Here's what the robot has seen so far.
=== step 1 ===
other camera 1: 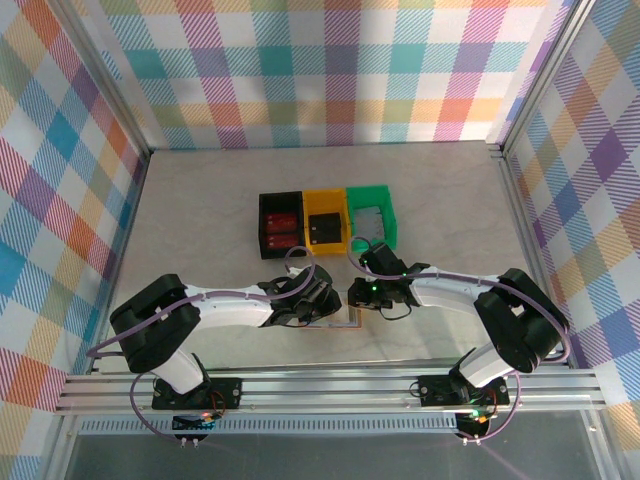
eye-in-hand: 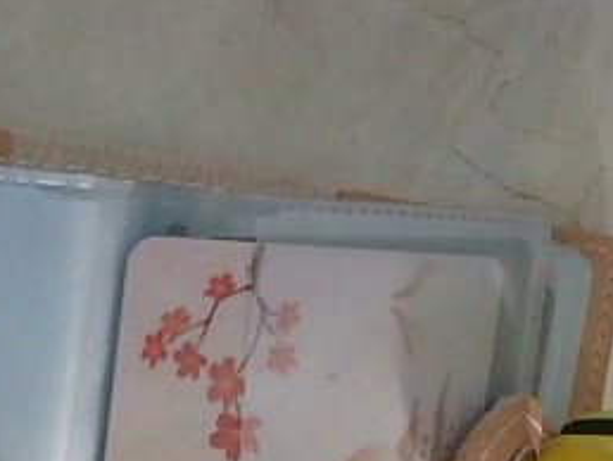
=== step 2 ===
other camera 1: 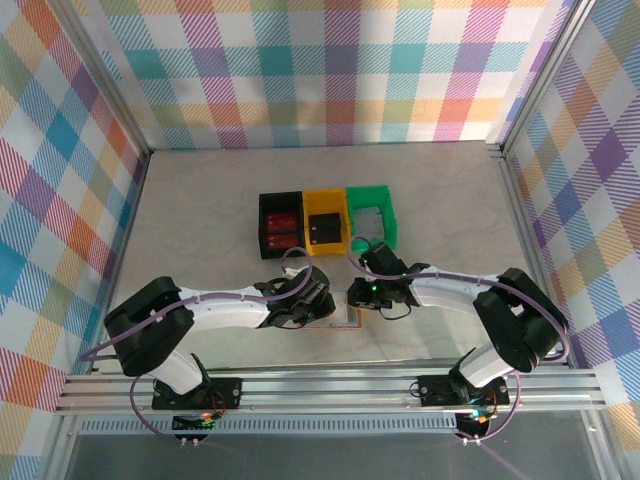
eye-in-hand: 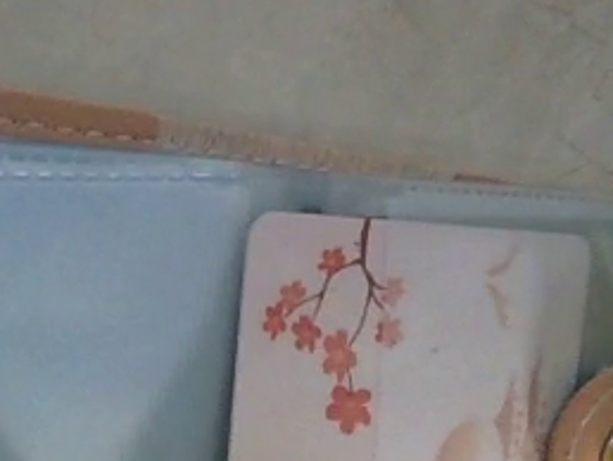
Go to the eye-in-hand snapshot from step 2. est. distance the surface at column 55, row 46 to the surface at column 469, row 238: 2 inches.
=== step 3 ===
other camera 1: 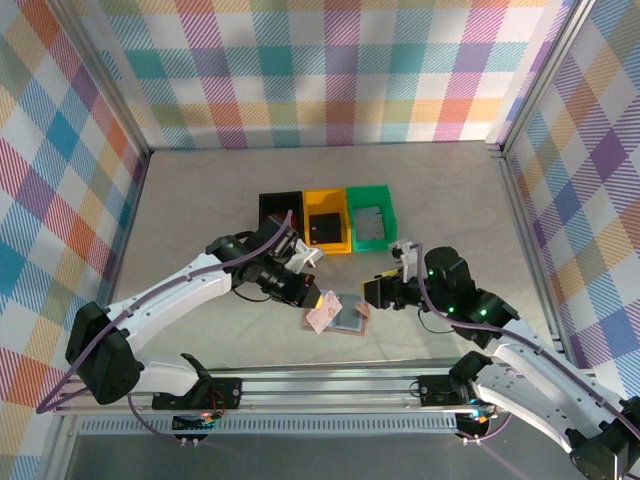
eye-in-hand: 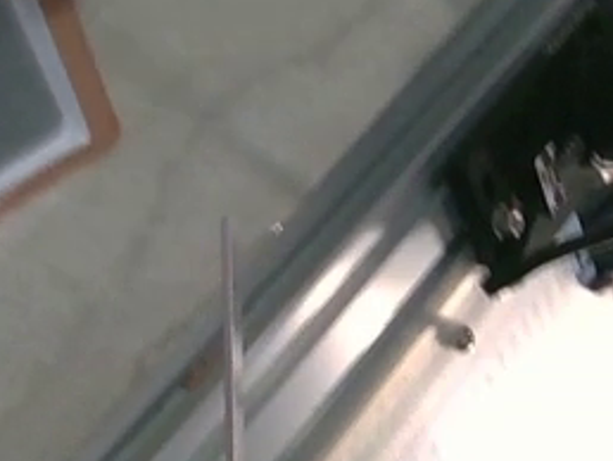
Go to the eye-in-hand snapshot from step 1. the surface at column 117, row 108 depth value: 4 inches.
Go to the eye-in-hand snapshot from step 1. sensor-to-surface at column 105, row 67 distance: 4 inches.
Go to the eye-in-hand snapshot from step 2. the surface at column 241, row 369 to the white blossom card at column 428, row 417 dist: 1 inch.
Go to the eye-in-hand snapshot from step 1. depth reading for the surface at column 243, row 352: 4 inches.
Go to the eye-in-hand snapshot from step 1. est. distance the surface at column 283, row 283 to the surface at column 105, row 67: 1 inch.
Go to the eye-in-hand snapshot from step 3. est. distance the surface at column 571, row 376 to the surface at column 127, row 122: 12 inches.
